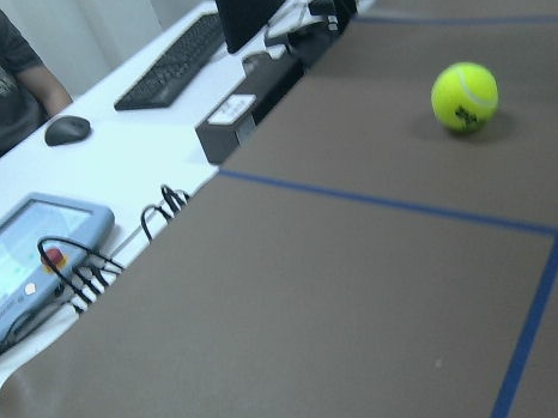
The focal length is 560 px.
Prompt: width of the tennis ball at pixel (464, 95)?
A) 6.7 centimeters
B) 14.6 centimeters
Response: A

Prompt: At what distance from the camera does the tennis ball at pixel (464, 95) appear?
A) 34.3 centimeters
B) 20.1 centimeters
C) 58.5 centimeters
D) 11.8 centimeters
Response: C

